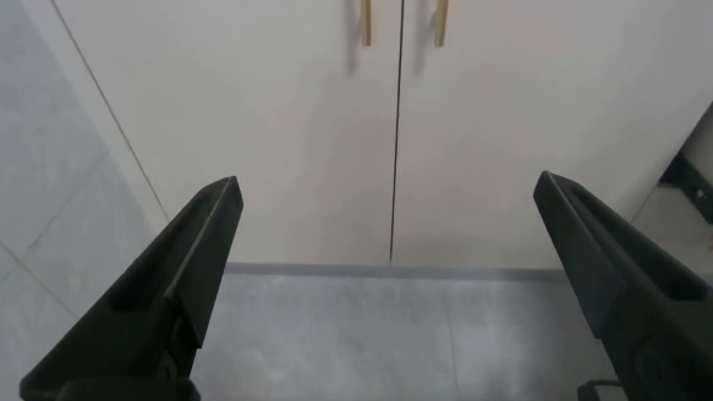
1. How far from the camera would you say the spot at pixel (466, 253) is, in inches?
I'd estimate 27.6 inches.
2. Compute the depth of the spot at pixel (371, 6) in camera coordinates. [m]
The depth is 0.416 metres.
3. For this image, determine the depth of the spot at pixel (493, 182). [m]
Around 0.581 metres.
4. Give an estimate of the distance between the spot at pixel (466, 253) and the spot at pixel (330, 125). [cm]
Close to 34.5 centimetres.
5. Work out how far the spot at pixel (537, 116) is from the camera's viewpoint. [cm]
49.8 centimetres from the camera.
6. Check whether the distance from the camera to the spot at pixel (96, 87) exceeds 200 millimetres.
yes
